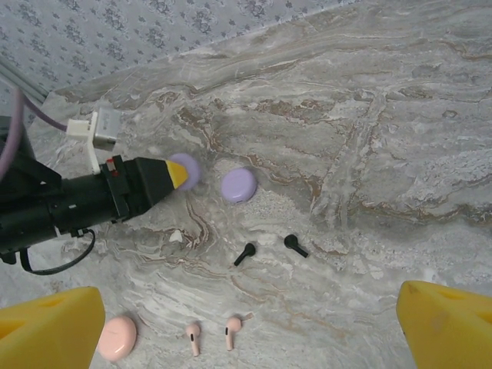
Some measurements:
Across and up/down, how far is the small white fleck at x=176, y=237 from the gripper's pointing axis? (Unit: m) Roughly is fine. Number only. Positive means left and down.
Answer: [0.10, 0.18]
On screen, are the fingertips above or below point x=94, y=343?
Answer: above
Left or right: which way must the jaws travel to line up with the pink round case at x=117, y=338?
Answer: left
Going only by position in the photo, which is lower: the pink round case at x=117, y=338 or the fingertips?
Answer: the pink round case at x=117, y=338
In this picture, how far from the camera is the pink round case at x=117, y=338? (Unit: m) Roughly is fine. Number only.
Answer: 0.35
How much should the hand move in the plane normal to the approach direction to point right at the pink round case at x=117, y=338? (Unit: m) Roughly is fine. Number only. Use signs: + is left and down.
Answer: [0.16, 0.25]
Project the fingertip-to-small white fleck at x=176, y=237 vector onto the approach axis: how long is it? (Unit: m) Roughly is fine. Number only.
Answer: 0.27
